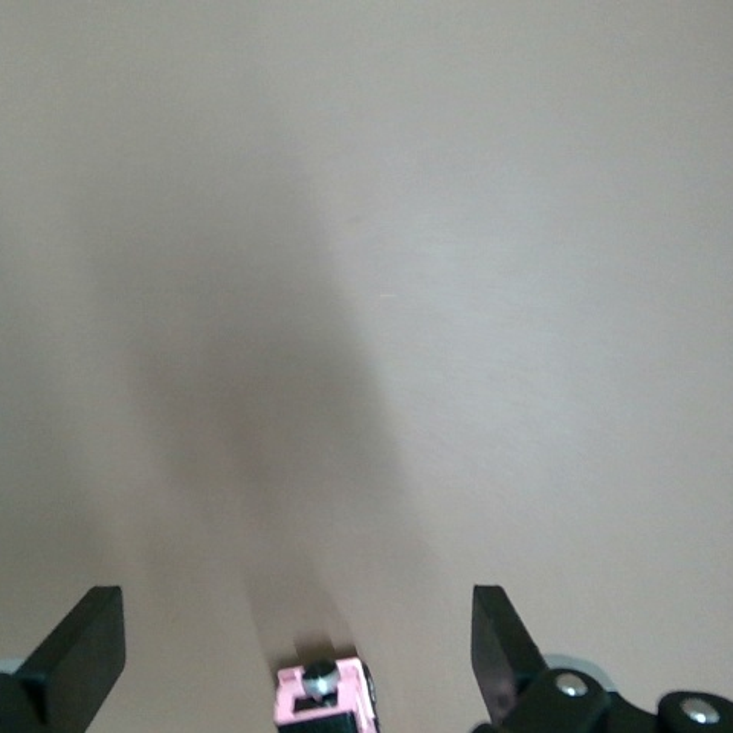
which way in the cam pic up or down so the jaws face the small pink jeep toy
Answer in JSON. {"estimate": "down"}
Which side of the fingers is the small pink jeep toy on, and how far over in cm? Answer in JSON. Use signs: + is right. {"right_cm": 0.5}
How far should I advance the hand so its fingertips are level with the small pink jeep toy in cm? Answer in JSON. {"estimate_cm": 14.1}
